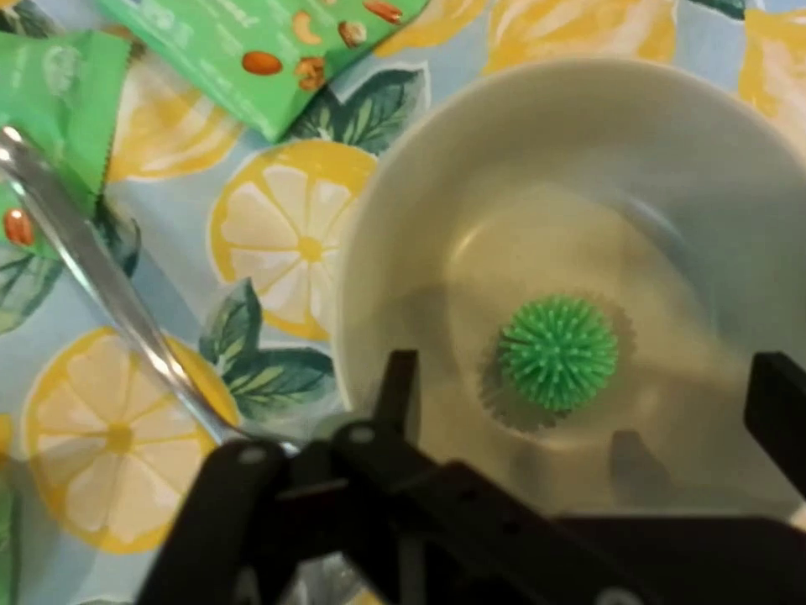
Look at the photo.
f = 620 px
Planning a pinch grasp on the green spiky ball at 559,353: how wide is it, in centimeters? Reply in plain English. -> The real-world width of the green spiky ball at 559,353 is close to 3.8 cm.
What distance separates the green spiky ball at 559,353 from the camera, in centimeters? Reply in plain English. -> The green spiky ball at 559,353 has a depth from the camera of 19.8 cm.
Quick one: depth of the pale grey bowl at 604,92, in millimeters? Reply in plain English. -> The distance between the lens and the pale grey bowl at 604,92 is 184 mm.
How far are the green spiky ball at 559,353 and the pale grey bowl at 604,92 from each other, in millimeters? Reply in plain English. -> In the real scene, the green spiky ball at 559,353 and the pale grey bowl at 604,92 are separated by 81 mm, point to point.
